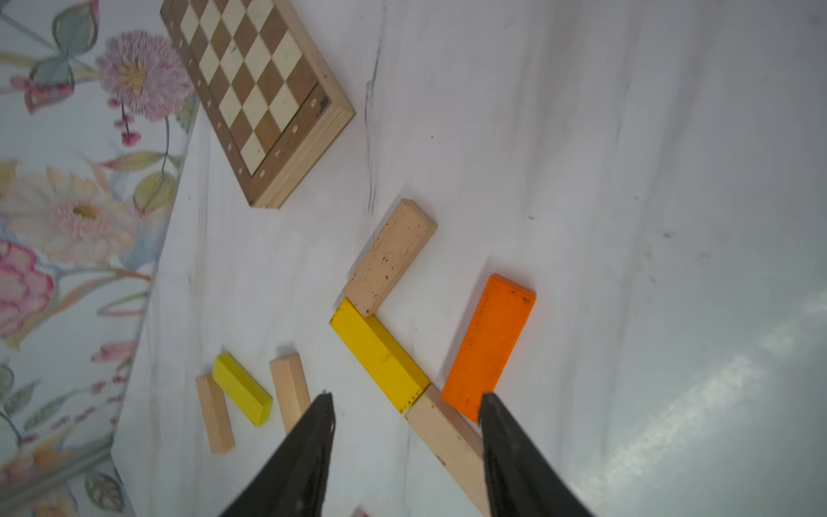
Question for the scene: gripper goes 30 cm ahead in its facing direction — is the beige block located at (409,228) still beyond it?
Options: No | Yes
No
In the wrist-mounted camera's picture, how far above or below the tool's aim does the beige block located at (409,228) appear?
up by 1.0 cm
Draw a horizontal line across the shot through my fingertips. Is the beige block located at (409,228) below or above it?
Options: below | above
above
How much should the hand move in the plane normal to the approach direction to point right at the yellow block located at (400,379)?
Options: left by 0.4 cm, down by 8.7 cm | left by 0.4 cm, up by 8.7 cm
left by 0.4 cm, down by 8.7 cm
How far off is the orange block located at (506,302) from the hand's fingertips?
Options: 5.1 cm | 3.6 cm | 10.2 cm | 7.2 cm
10.2 cm
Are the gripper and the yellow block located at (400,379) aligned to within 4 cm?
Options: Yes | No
No
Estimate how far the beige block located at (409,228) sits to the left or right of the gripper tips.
right by 0.2 cm
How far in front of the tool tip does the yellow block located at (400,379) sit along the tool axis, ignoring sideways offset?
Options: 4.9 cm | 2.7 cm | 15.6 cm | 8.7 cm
8.7 cm
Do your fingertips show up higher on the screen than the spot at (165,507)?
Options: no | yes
yes
